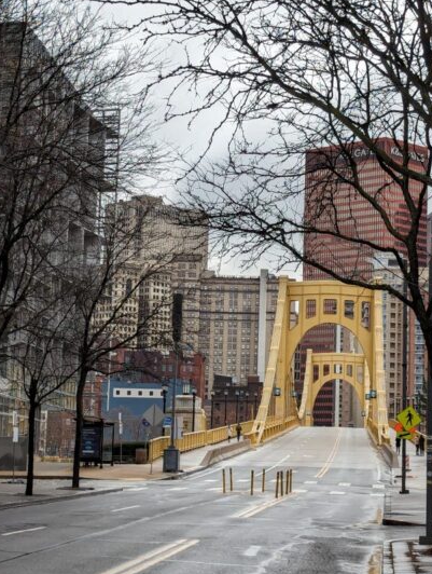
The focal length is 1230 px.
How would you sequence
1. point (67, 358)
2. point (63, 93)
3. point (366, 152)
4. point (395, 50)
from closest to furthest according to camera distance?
point (395, 50)
point (366, 152)
point (63, 93)
point (67, 358)

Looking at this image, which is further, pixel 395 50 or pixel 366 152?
pixel 366 152

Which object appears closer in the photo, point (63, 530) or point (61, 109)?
point (63, 530)

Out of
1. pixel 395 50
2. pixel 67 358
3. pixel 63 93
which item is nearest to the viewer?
pixel 395 50

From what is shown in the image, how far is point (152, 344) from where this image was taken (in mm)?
43134

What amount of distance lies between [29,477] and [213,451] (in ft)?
112

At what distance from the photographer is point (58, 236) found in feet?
131

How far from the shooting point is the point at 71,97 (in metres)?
22.8

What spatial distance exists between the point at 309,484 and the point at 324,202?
29358 millimetres

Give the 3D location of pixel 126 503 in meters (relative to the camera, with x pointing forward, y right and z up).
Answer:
(32.44, -2.31, -5.60)

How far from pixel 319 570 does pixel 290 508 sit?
1495cm

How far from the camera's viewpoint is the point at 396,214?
24612 millimetres

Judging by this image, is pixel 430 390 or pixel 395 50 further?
pixel 430 390

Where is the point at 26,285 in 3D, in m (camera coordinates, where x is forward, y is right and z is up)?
(38.02, -5.79, 0.06)

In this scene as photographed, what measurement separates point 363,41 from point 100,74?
15075 millimetres

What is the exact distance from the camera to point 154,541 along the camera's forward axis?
67.4 ft

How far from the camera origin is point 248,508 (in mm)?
31650

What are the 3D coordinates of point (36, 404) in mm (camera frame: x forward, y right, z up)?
(39723, -5715, -3707)

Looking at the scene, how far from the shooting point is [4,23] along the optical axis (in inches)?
1051

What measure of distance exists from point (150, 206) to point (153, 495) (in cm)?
894

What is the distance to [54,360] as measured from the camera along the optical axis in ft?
174

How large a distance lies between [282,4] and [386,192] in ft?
79.2

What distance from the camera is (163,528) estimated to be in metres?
23.6
